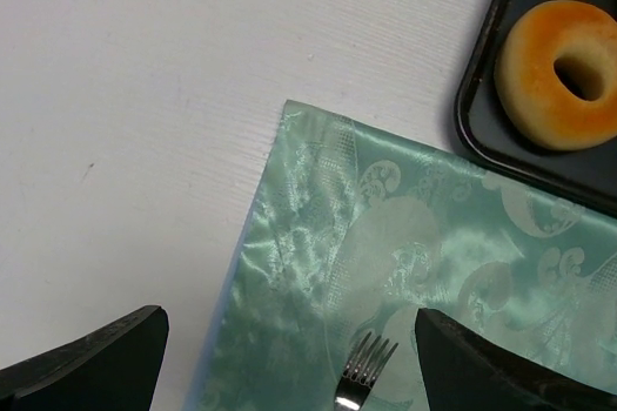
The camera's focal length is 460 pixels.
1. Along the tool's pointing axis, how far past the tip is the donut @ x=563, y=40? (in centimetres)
Estimated 21.1 cm.
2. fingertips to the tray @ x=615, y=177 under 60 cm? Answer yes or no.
yes
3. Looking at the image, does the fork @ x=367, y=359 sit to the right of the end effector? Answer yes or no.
yes
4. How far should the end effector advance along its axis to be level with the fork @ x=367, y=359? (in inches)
3.0 in in the pointing direction.
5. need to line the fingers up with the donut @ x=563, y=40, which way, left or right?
Easy: right.
